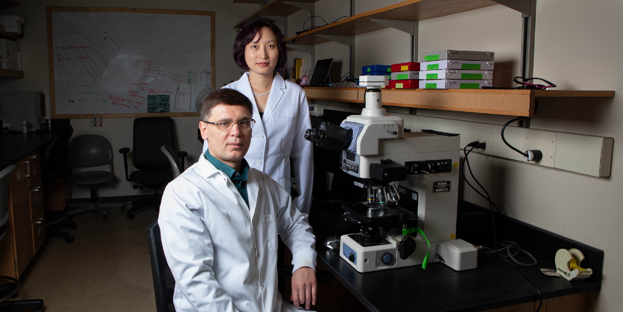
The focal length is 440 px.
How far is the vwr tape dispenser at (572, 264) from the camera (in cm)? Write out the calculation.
Endpoints: (556, 270), (592, 270)
Real size ~ 11.3 cm
Size in the image = 592 - 556 = 36 px
Depth = focal length * real size / size in the image = 440 * 11.3 / 36 = 138.1 cm
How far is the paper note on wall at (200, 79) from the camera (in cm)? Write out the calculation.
Endpoints: (187, 78), (210, 78)
Real size ~ 26.4 cm
Size in the image = 210 - 187 = 23 px
Depth = focal length * real size / size in the image = 440 * 26.4 / 23 = 505.0 cm
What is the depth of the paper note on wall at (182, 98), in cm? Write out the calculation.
Endpoints: (182, 84), (182, 109)
Real size ~ 27.9 cm
Size in the image = 109 - 84 = 25 px
Depth = focal length * real size / size in the image = 440 * 27.9 / 25 = 491.0 cm
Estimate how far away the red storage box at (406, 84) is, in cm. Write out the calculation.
Endpoints: (389, 83), (418, 83)
Real size ~ 12.1 cm
Size in the image = 418 - 389 = 29 px
Depth = focal length * real size / size in the image = 440 * 12.1 / 29 = 183.6 cm
